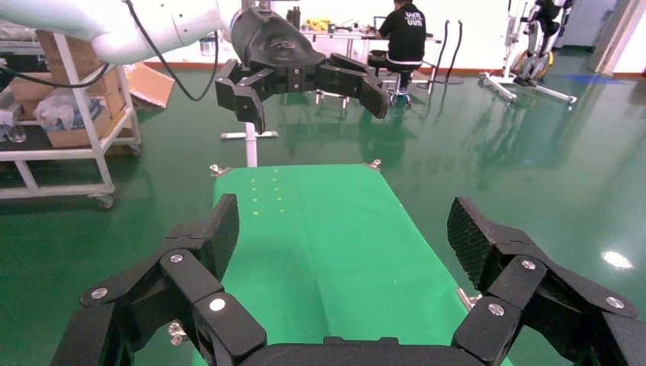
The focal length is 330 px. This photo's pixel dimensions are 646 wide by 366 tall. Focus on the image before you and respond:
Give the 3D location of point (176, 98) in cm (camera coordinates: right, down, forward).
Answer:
(-155.7, -91.9, 346.0)

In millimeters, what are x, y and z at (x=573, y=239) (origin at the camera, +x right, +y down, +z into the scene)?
(1449, 306, 1923)

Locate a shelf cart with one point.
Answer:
(59, 154)

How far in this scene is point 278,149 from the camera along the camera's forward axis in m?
2.83

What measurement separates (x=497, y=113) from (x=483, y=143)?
0.84 m

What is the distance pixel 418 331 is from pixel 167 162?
221.2 cm

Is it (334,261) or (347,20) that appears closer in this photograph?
(334,261)

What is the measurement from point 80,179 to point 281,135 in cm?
156.4

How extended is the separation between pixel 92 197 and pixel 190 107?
1.51 meters

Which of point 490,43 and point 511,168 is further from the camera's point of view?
point 490,43

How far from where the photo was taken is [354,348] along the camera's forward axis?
7.0cm

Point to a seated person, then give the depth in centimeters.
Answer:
(404,31), 299.0 centimeters

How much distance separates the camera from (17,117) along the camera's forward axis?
1847 mm

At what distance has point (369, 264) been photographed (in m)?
0.83

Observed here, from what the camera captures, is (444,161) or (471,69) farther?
(471,69)

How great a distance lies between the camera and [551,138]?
300.7 cm

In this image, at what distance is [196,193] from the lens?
2.08m

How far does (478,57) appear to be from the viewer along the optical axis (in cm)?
438.9

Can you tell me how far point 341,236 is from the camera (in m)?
0.92
